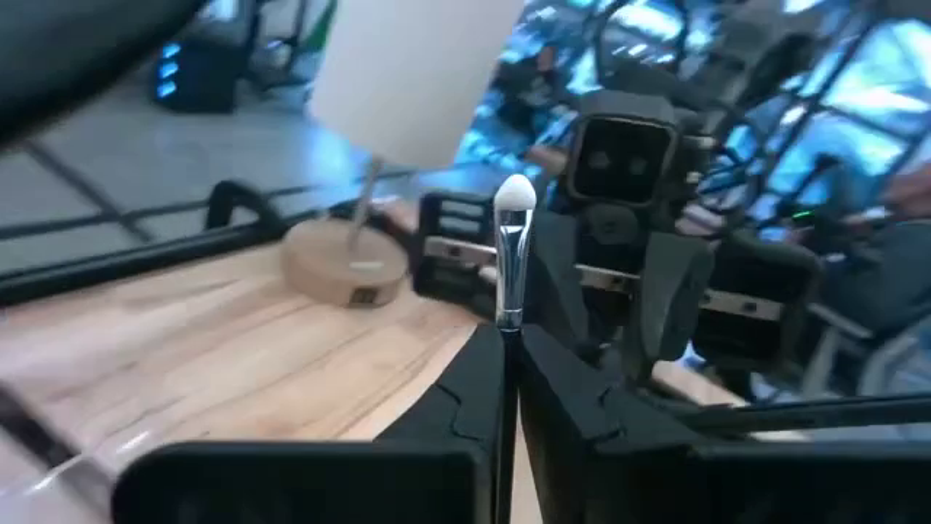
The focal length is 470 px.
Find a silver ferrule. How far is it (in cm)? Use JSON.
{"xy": [512, 220], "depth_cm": 10.4}
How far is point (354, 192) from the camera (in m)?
2.948
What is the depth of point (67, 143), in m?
2.197
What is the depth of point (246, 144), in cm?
297.6
